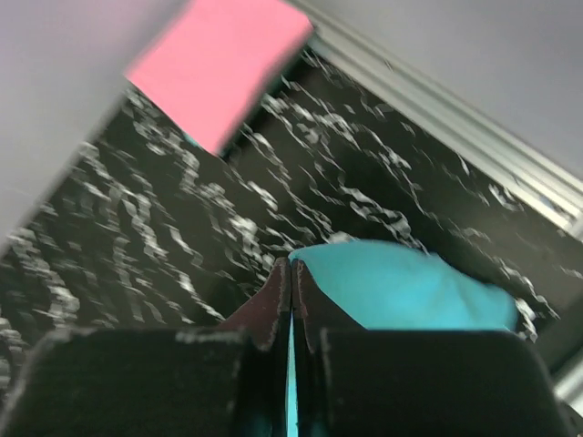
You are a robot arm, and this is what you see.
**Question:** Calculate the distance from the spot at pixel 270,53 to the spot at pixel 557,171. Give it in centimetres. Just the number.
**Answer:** 39.0

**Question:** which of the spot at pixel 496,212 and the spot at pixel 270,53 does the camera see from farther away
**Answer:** spot at pixel 270,53

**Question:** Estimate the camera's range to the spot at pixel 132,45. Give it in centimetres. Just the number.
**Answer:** 58.8

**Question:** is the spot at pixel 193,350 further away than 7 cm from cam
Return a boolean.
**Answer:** False

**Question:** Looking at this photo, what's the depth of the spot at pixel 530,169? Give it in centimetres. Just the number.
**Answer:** 40.7

